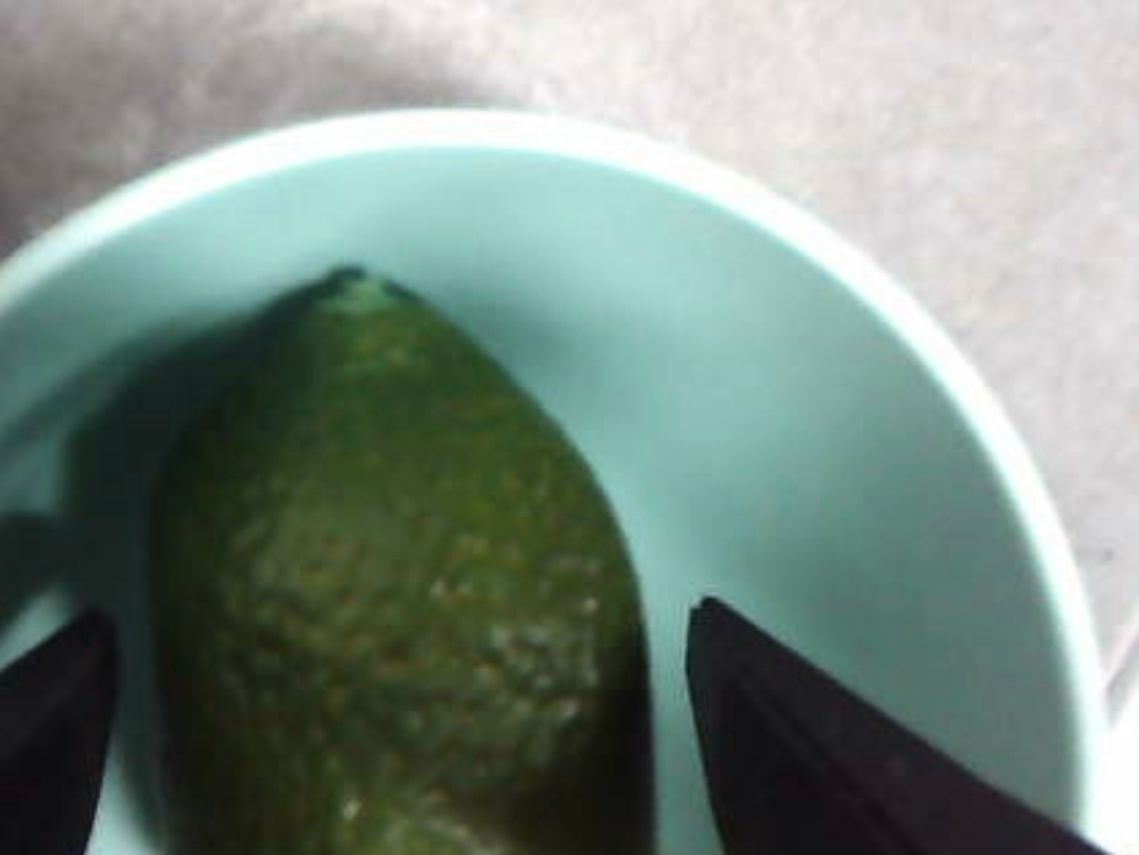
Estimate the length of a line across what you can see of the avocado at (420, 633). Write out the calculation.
Physical size ≈ 4.5 cm
Endpoints: (152, 633), (642, 633)
Size in the image = 642 - 152 = 490 px
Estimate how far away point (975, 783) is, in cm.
8.6
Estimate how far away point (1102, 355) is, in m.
0.18
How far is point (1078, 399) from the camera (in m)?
0.18
